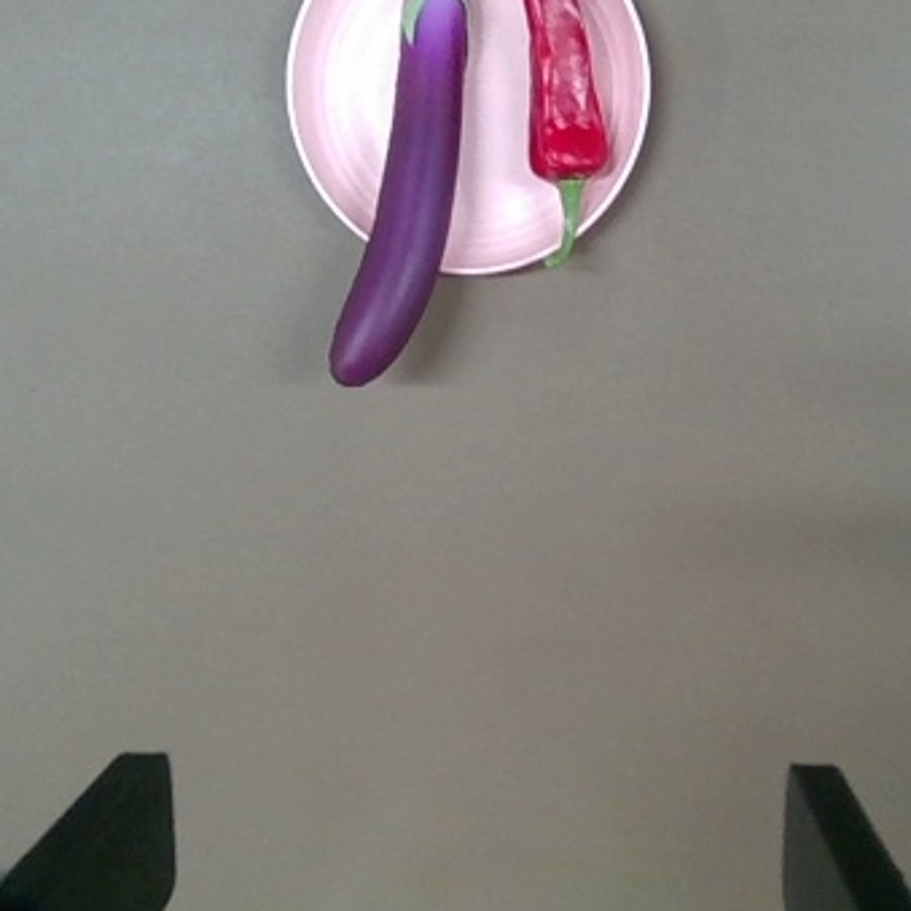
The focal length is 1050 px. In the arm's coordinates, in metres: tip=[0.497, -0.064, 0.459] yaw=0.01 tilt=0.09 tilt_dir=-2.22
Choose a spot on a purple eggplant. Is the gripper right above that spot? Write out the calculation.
Purple eggplant: pixel (420, 170)
Where the gripper would land: (572, 411)
Gap right in the picture ≈ -0.074 m
Gap up in the picture ≈ 0.136 m
Picture right, in the arm's axes = (cos(yaw), sin(yaw)) = (cos(0.01), sin(0.01)) = (1.000, 0.010)
Picture up, in the arm's axes = (-sin(yaw), cos(yaw)) = (-0.010, 1.000)
Move = gap right × picture right + gap up × picture up = -0.074 × (1.000, 0.010) + 0.136 × (-0.010, 1.000) = (-0.075, 0.135) m
Target = tip + move = (0.497, -0.064) + (-0.075, 0.135) = (0.422, 0.071) m
Distance to move = √((-0.075)² + 0.135²) = 0.154 m
Lined up (within 0.02 m)? 0.154 ≥ 0.02, so no
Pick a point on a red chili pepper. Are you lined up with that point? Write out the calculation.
Red chili pepper: pixel (571, 138)
Where the gripper would land: (572, 411)
Gap right in the picture ≈ 0.004 m
Gap up in the picture ≈ 0.151 m
Picture right, in the arm's axes = (cos(yaw), sin(yaw)) = (cos(0.01), sin(0.01)) = (1.000, 0.010)
Picture up, in the arm's axes = (-sin(yaw), cos(yaw)) = (-0.010, 1.000)
Move = gap right × picture right + gap up × picture up = 0.004 × (1.000, 0.010) + 0.151 × (-0.010, 1.000) = (0.002, 0.151) m
Target = tip + move = (0.497, -0.064) + (0.002, 0.151) = (0.499, 0.087) m
Distance to move = √(0.002² + 0.151²) = 0.151 m
Lined up (within 0.02 m)? 0.151 ≥ 0.02, so no
